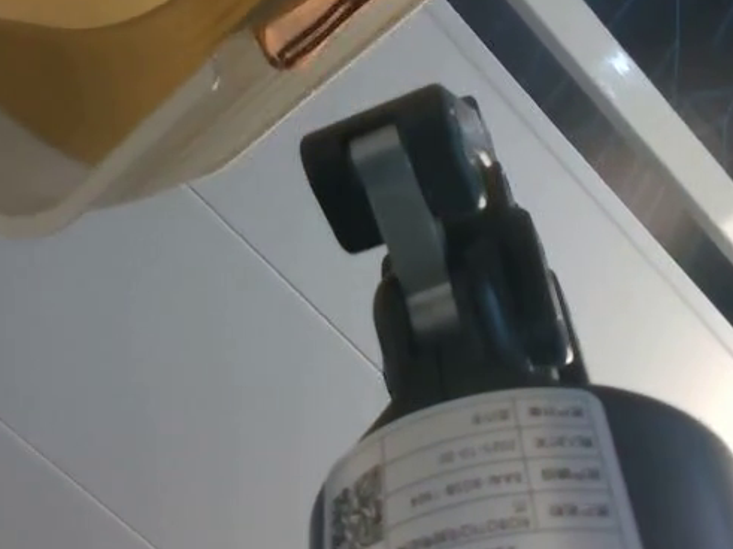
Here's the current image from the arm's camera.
measured depth of the surface at (235,333) (centimeters): 133
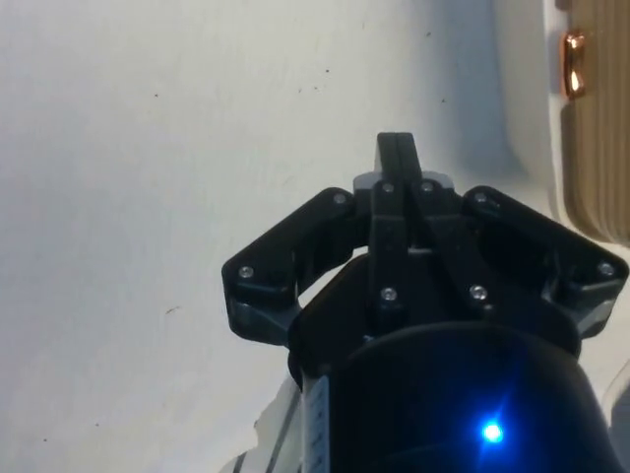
measured depth of the surface at (470,131) (centimeters): 55
